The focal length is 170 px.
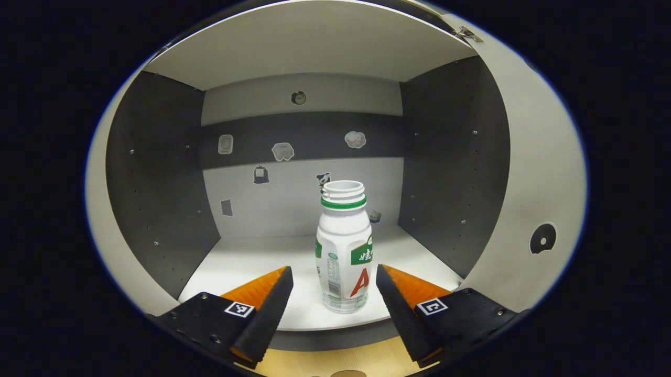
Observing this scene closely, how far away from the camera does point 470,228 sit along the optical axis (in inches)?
7.58

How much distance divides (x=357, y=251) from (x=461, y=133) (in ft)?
0.823

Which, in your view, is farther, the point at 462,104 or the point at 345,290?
the point at 462,104

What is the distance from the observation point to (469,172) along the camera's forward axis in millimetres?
193

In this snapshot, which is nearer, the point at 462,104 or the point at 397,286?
the point at 397,286

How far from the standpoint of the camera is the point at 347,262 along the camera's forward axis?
132 millimetres

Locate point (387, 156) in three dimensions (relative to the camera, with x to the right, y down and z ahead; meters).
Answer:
(0.127, -0.096, 0.380)

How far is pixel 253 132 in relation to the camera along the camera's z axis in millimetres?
309

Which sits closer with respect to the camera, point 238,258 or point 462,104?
point 462,104

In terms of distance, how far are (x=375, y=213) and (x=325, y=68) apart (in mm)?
418

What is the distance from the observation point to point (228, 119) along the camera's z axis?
0.938 ft

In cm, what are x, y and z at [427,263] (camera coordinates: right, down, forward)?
(18.0, 16.0, 26.2)

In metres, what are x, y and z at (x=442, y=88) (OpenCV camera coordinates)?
(0.194, -0.209, 0.198)

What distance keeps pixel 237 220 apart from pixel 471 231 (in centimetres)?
48.4

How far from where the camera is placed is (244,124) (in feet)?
0.978

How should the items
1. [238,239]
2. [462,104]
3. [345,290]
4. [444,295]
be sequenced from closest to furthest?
[444,295] → [345,290] → [462,104] → [238,239]

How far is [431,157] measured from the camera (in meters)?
0.283

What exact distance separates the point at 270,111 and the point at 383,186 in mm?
331

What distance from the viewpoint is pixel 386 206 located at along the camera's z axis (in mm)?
421

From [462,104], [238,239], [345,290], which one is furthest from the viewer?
[238,239]

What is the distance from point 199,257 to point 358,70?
1.886 feet

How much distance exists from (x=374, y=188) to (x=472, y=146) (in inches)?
10.09

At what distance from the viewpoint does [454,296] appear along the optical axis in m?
0.062
